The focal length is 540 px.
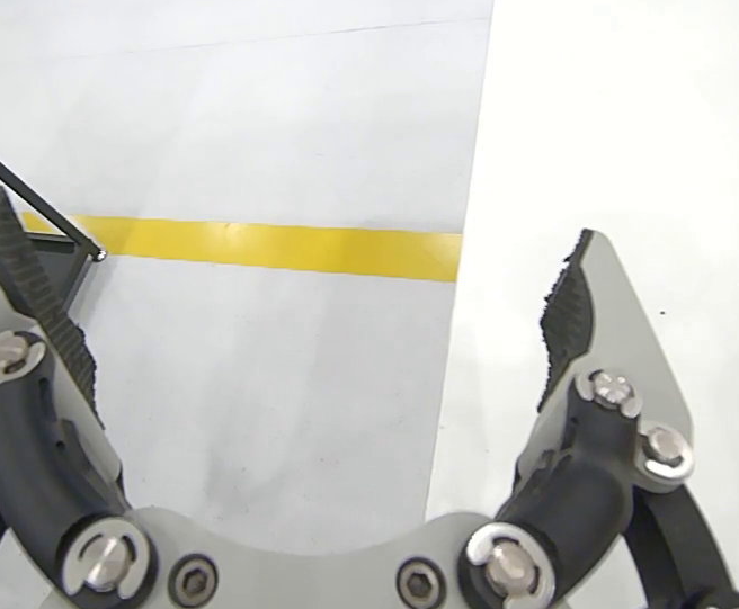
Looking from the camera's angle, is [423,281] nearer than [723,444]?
No

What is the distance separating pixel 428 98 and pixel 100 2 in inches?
48.51

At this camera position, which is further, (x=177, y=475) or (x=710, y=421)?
(x=177, y=475)

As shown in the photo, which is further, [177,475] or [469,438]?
[177,475]

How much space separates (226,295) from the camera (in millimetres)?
1022

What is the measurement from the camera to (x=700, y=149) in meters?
0.27

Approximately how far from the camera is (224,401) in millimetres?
940

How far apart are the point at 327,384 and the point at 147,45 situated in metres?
1.14

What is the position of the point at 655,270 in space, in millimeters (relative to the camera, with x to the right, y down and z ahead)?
(123, -15, 249)

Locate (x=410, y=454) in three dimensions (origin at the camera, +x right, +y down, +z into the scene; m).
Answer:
(0.059, 0.219, 0.865)

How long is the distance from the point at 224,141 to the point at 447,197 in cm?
53.2

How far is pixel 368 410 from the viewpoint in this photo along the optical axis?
900mm

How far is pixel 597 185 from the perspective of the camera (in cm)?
26.9

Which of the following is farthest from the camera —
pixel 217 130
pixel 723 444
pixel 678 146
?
pixel 217 130

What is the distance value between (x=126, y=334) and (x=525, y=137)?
93.1 centimetres

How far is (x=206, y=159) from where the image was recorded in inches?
46.08

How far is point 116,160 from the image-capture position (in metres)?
1.23

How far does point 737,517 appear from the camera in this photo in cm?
20.9

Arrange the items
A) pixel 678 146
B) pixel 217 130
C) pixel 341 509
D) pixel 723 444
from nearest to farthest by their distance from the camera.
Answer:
1. pixel 723 444
2. pixel 678 146
3. pixel 341 509
4. pixel 217 130

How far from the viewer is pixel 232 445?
908 millimetres

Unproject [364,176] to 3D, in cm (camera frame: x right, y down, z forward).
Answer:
(-0.8, -25.6, 107.5)

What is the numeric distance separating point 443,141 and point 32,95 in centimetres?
123.0

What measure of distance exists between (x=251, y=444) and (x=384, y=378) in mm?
239
